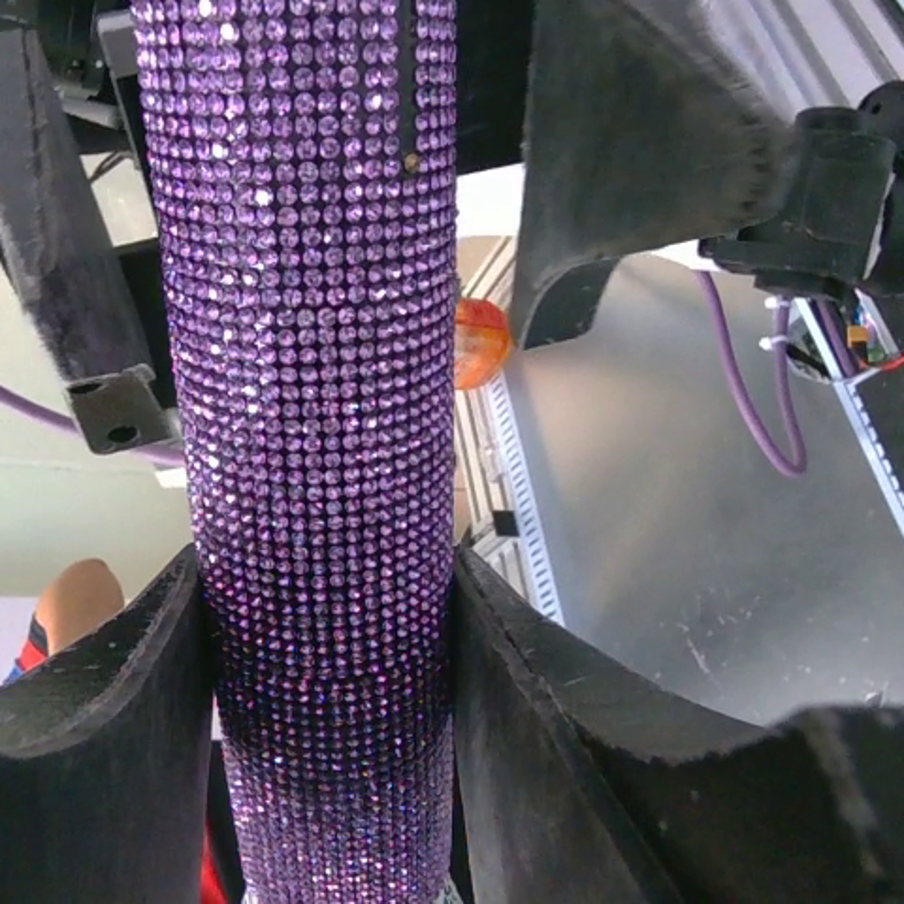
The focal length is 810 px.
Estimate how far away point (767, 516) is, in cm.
56.1
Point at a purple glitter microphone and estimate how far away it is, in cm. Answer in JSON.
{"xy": [296, 89], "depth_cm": 8.2}
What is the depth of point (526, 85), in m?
0.164
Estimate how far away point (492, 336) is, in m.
0.856
